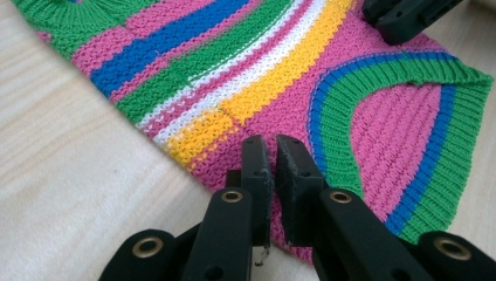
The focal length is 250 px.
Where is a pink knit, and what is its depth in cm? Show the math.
Location: (281, 100)
Edges: (37, 32), (474, 144)
Span in pixels = √((474 − 37)² + (144 − 32)²) = 451 px
Actual span ≈ 22.2 cm
Distance = focal length × actual span ÷ span in pixels = 250 × 22.2 ÷ 451 = 12.3 cm
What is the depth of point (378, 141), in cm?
11.4
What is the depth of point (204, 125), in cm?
10.1
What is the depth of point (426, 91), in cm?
14.0
